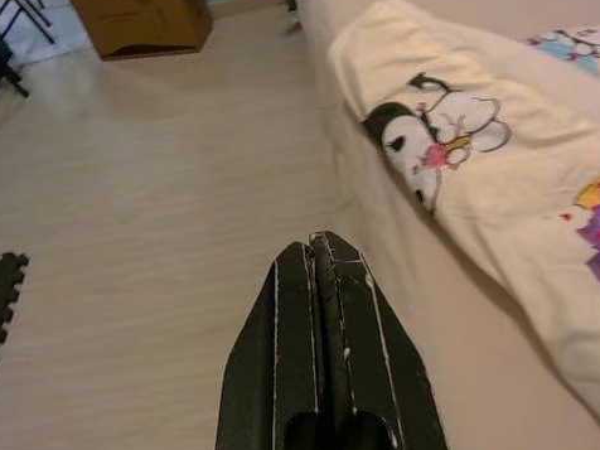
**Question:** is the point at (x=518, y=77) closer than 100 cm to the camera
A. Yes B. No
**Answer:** A

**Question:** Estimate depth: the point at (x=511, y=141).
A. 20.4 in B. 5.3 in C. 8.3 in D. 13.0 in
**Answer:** A

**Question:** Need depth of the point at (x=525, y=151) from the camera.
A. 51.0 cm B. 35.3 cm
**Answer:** A

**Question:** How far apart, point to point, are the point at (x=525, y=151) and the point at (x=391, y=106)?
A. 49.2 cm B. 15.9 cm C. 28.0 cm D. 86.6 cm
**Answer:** B

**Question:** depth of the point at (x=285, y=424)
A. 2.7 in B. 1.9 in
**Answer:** A

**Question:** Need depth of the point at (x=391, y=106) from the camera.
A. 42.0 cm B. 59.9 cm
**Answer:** B

